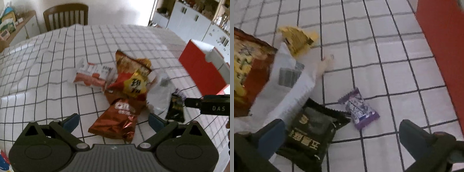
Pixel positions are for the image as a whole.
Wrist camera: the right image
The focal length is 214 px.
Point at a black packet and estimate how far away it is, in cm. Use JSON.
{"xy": [313, 135], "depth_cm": 19.6}
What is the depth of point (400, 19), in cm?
31.8
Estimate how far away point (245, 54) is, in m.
0.228
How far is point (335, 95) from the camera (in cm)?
25.4
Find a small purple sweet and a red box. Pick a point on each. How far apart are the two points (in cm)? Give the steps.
Small purple sweet: pixel (358, 108), depth ≈ 23.1 cm
Red box: pixel (462, 55), depth ≈ 19.5 cm
Gap in the image plane ≈ 12.0 cm
Depth gap = 23.1 - 19.5 = 3.6 cm
Straight-line distance = √(gap in the image plane² + depth gap²) = √(12.0² + 3.6²) = 12.5 cm
